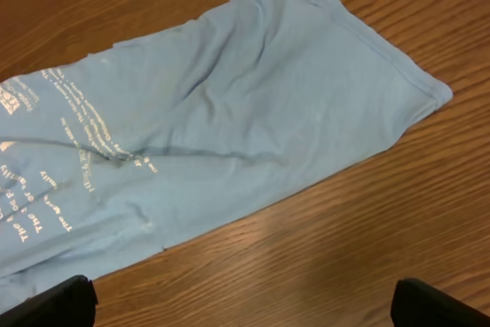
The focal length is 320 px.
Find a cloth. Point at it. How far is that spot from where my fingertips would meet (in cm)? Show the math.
Where the fingertips would meet: at (242, 294), depth ≈ 9.5 cm
Cloth: at (106, 154), depth ≈ 33.3 cm
Forward = object depth − fingertip depth = 33.3 − 9.5 = 23.8 cm
Right of the fingertips ≈ -14.2 cm
Down from the fingertips ≈ -5.8 cm
Total distance = √(forward² + right² + down²) = √(23.8² + (-14.2)² + (-5.8)²) = 28.3 cm
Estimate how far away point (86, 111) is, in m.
0.34
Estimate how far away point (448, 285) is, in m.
0.27
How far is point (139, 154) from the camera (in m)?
0.33
